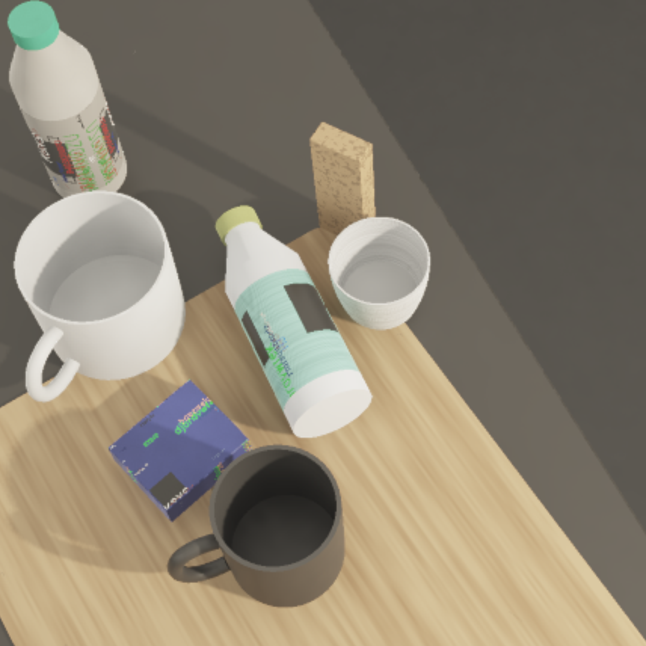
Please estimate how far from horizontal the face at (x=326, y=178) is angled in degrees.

~90 degrees.

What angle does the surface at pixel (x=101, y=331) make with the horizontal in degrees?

~90 degrees.

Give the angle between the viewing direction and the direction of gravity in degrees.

~27 degrees.

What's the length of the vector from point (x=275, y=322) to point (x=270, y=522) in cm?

~12.9cm.

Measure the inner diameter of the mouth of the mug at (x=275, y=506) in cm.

~7.2cm.

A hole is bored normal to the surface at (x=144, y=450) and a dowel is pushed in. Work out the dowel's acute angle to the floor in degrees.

~90 degrees.

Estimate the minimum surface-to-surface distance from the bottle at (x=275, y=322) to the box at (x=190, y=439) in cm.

~2.8cm.

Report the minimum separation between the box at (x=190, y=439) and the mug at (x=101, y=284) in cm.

~3.4cm.

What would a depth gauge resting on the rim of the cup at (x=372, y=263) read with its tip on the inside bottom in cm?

~4.8cm.

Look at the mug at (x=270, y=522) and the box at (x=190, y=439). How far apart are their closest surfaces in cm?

~2.7cm.

